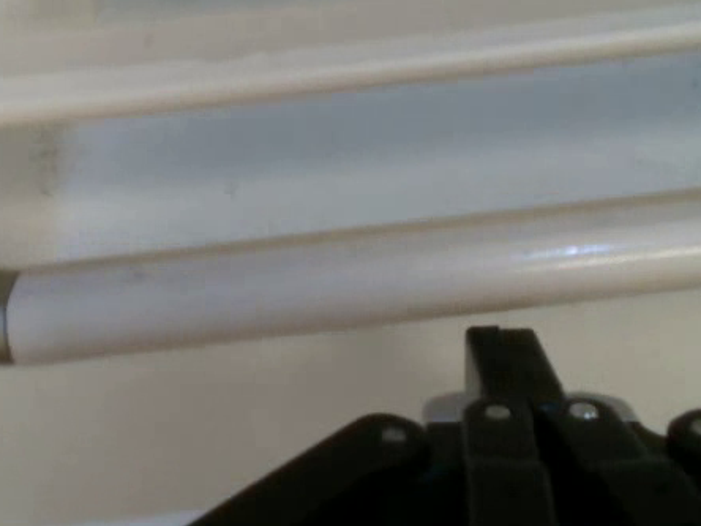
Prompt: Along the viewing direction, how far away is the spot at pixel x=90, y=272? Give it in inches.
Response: 7.5 in

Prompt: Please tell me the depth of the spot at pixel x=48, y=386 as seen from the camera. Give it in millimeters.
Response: 274 mm

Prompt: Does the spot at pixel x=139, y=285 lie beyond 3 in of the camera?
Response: yes

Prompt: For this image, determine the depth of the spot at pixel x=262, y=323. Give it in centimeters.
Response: 19.0 cm

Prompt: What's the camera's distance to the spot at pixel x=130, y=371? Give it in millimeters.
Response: 275 mm

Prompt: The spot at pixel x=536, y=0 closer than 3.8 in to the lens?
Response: no

